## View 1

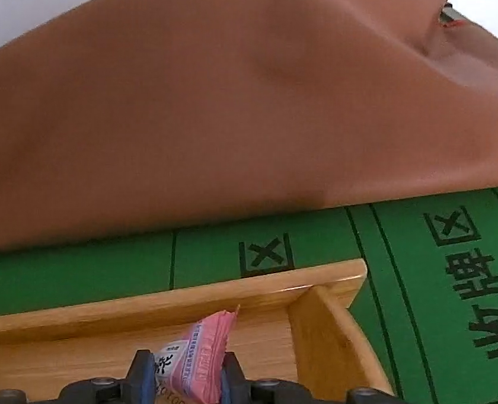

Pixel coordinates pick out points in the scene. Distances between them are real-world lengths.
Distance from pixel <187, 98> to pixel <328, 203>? around 12.8 centimeters
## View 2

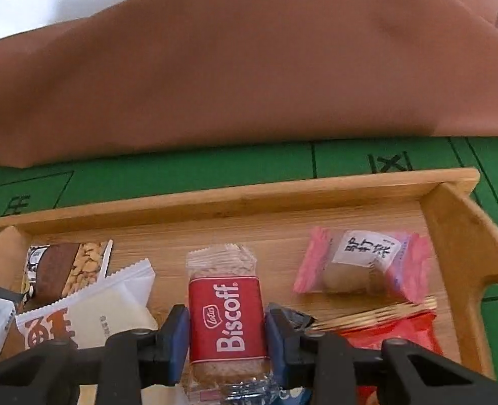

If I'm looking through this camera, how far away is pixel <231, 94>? around 31.9 centimeters
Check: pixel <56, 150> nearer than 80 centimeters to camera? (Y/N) Y
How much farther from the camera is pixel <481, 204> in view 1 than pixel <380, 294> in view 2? 9.9 centimeters
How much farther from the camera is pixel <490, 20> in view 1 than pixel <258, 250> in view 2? 49.3 centimeters
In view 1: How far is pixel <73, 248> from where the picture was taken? around 30.7 centimeters
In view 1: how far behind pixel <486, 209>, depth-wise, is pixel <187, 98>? around 4.9 centimeters
